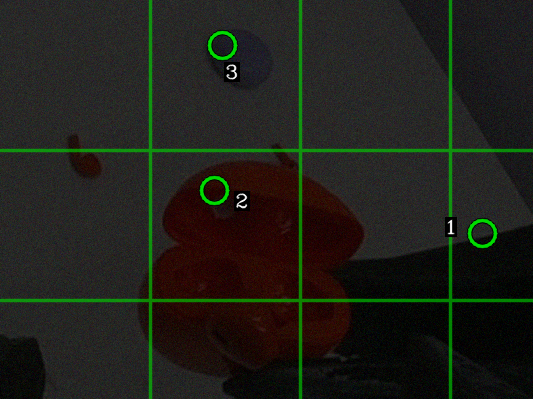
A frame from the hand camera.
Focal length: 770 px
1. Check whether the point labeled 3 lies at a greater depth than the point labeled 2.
Yes.
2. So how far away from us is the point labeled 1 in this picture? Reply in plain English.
Seen from the camera, the point labeled 1 lies at a depth of 66.2 centimeters.
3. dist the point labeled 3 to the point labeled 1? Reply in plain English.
The point labeled 3 and the point labeled 1 are 27.0 centimeters apart.
